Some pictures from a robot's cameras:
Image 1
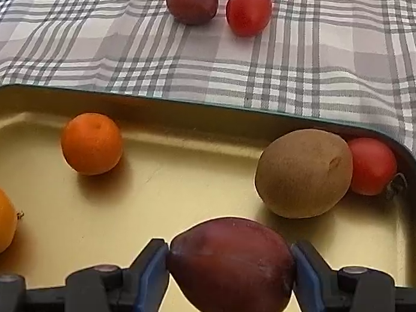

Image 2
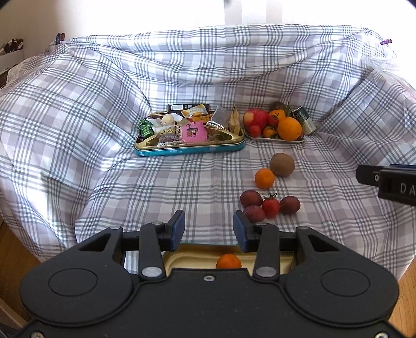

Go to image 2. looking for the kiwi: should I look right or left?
right
